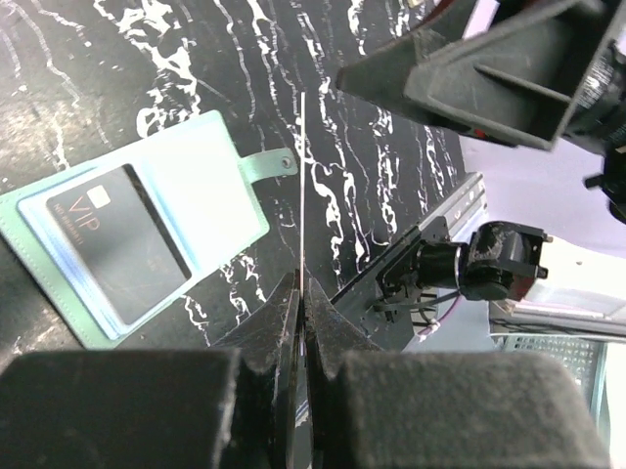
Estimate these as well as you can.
(1) If I push the dark credit card at (x=108, y=217) from its right side, will it move toward the centre or away from the centre of the photo?
Solution: Away from the centre
(2) Is it false that the dark credit card at (x=108, y=217) sits right of the photo's centre?
Solution: Yes
